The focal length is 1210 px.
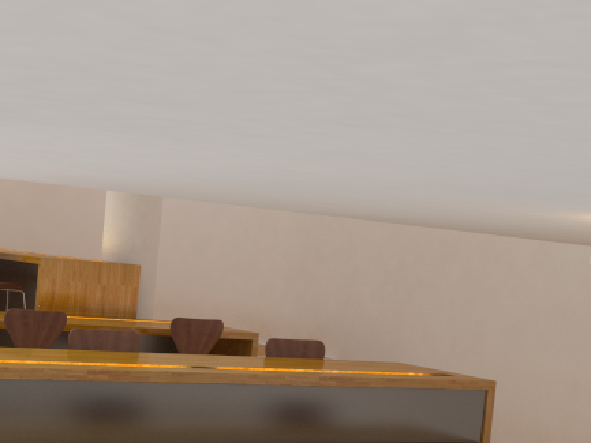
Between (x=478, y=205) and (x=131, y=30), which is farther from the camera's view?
(x=478, y=205)

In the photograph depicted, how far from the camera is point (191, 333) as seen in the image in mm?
7553

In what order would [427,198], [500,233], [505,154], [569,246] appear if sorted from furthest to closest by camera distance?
[569,246]
[500,233]
[427,198]
[505,154]

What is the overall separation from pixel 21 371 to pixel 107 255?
4394mm

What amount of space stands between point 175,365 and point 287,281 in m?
4.81

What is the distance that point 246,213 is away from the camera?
1070 centimetres

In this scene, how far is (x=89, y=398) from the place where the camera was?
4814 mm

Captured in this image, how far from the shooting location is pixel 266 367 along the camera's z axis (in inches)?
222

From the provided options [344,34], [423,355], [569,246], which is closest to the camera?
[344,34]

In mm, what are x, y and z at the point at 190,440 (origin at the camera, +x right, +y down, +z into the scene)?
(-447, 937, 5094)

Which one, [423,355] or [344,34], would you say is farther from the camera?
[423,355]

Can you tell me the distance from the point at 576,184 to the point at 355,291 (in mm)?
7870

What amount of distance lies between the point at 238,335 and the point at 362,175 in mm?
6479

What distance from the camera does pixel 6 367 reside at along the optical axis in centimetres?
459

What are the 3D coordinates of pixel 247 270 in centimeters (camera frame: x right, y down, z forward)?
(-42, 43, 1060)

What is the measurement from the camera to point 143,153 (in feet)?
5.18

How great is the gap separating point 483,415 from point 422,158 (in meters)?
4.93

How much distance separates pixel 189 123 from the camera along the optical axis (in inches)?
45.8

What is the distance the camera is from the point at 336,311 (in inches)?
375

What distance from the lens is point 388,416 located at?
18.8 feet

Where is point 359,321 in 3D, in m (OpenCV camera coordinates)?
(0.49, 0.76, 9.28)

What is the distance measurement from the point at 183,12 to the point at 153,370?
14.7 ft

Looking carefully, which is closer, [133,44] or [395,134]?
[133,44]
